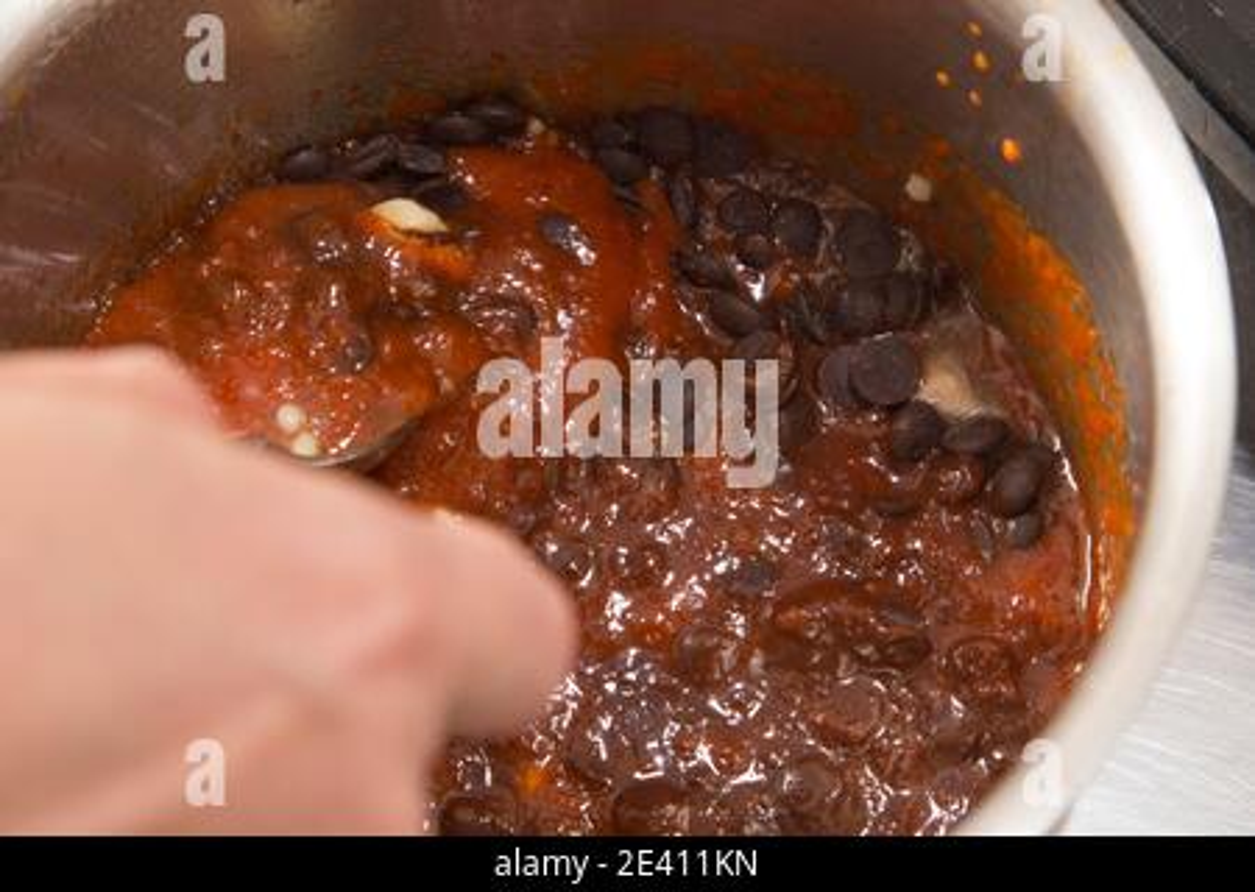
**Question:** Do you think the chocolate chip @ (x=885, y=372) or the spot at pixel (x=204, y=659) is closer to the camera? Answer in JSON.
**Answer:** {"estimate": "spot at pixel (x=204, y=659)"}

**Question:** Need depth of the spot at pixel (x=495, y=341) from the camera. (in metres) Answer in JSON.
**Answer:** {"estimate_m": 0.359}

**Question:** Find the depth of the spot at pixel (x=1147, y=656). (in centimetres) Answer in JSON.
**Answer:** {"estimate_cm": 29.5}

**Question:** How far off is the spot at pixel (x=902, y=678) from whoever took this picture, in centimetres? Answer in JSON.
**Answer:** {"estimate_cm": 34.6}

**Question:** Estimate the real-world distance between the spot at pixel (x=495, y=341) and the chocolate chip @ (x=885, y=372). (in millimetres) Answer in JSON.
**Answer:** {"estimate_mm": 53}

